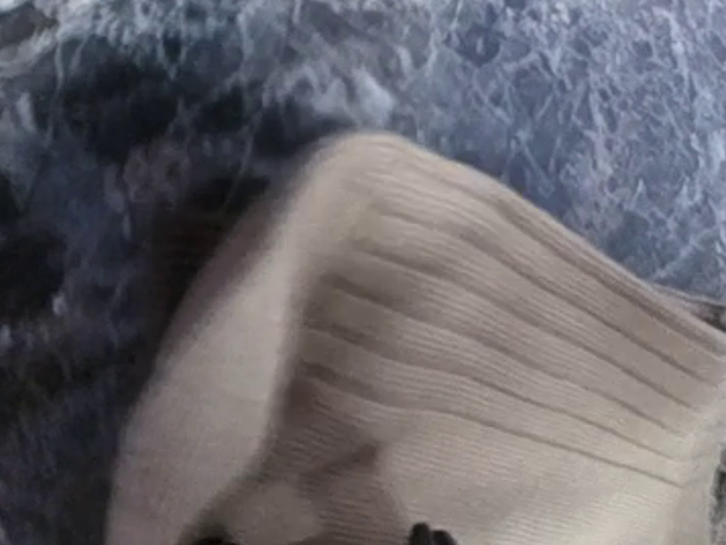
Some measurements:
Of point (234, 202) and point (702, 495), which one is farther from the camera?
point (702, 495)
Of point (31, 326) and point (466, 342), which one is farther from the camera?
point (466, 342)
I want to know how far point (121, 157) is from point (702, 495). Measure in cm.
16.7 centimeters
